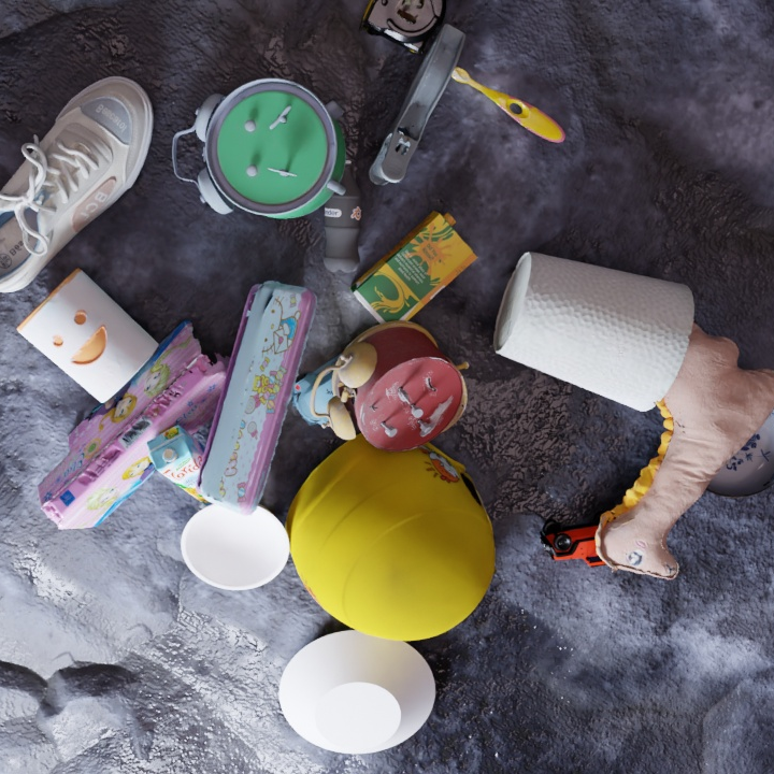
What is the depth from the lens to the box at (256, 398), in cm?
92.8
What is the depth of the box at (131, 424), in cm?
98.0
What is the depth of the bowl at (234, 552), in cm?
103.1
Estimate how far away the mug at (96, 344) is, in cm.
94.4
